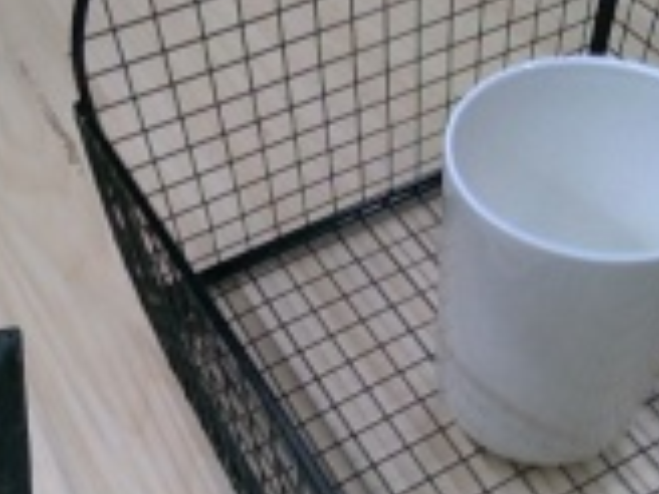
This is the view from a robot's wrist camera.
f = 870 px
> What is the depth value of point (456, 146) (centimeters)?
Approximately 22.9 cm.
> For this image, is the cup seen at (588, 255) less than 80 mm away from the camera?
No.
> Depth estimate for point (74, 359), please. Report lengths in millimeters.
Approximately 314 mm.
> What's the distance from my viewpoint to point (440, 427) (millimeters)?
Approximately 285 mm.
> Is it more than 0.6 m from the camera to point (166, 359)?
No.
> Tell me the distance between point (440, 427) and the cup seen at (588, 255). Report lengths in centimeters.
Approximately 11.1 cm.
